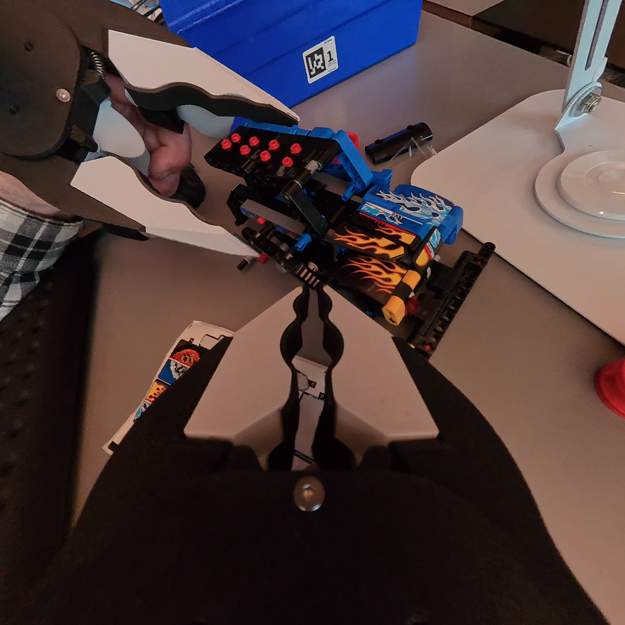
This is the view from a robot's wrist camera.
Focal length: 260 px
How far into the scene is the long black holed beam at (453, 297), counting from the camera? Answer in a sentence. Relative to the camera, the long black holed beam at (453, 297) sits at a depth of 157 mm.
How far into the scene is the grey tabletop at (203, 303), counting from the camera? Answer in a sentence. Relative to the camera, the grey tabletop at (203, 303) sits at a depth of 223 mm.
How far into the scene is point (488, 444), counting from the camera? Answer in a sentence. Relative to the camera, point (488, 444) sits at a depth of 62 mm.
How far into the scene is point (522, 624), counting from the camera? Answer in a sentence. Relative to the camera, point (522, 624) sits at a depth of 36 mm.
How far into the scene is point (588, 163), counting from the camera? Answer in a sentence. Relative to the camera, point (588, 163) sits at a depth of 179 mm.
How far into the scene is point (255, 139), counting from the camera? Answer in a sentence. Relative to the camera, point (255, 139) sits at a depth of 152 mm.
